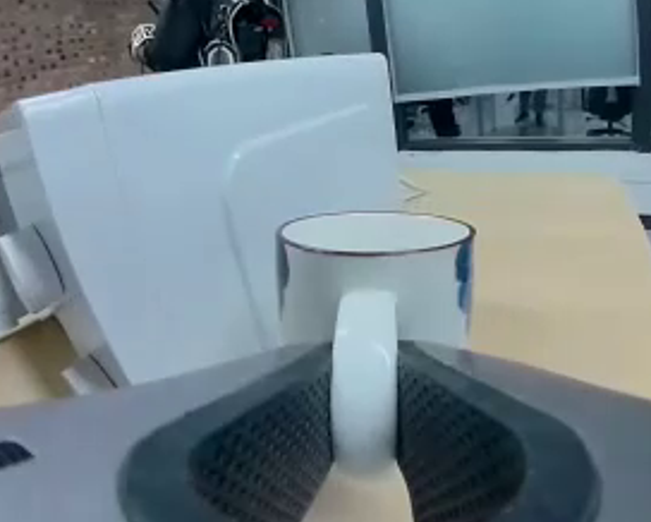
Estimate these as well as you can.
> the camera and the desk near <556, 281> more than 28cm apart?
Yes.
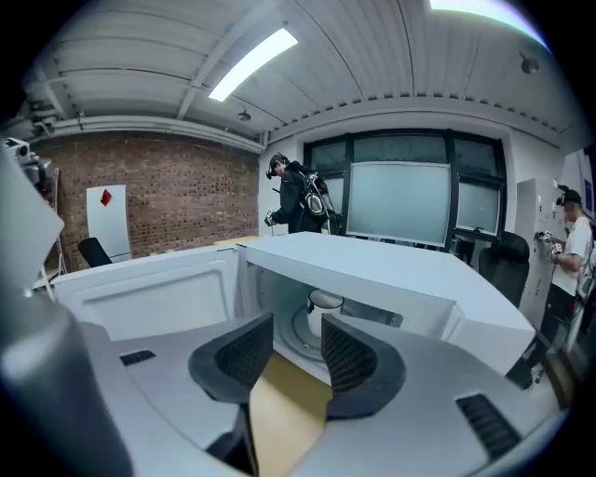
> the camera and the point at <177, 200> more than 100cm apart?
Yes.
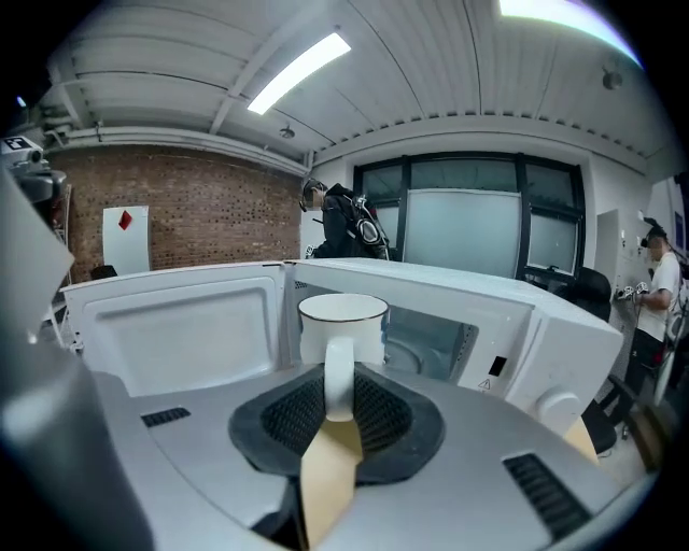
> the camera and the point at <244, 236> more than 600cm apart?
No.
